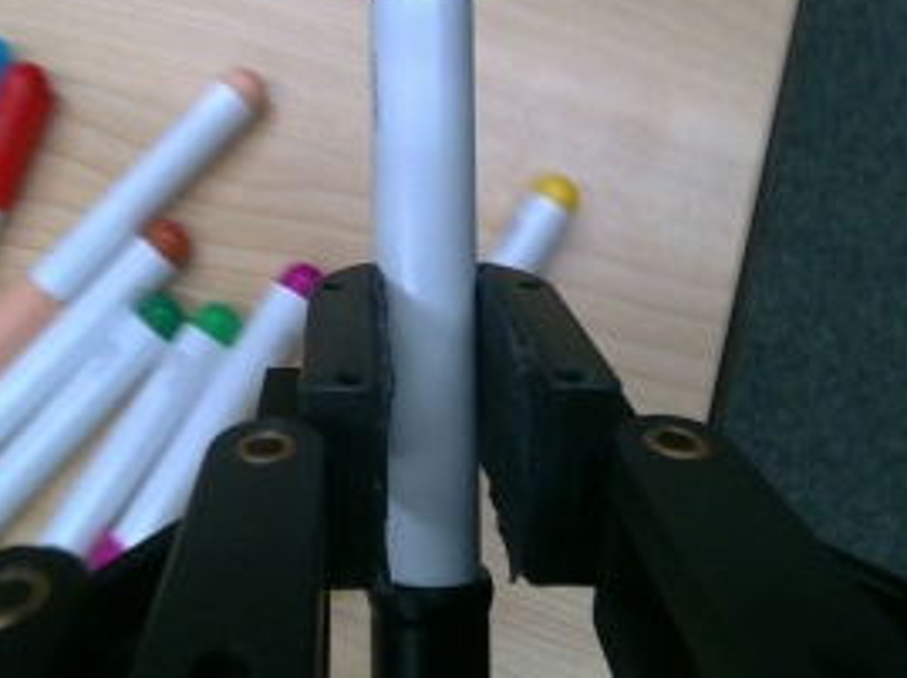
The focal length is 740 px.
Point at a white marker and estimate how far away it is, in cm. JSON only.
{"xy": [143, 433], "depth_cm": 20.0}
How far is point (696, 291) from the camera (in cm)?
21.0
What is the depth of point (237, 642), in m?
0.048
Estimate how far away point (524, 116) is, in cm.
22.6
